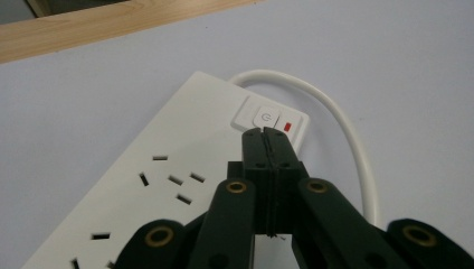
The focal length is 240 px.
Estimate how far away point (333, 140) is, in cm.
17.6
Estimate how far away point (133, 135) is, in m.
0.165
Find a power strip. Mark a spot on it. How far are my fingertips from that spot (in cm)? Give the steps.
Where the fingertips would meet: at (257, 150), depth ≈ 11.4 cm
Power strip: at (159, 183), depth ≈ 12.2 cm
Forward = object depth - fingertip depth = 12.2 - 11.4 = 0.8 cm
Right of the fingertips ≈ -4.9 cm
Down from the fingertips ≈ 1.7 cm
Distance = √(forward² + right² + down²) = √(0.8² + (-4.9)² + 1.7²) = 5.2 cm
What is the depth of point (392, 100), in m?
0.204
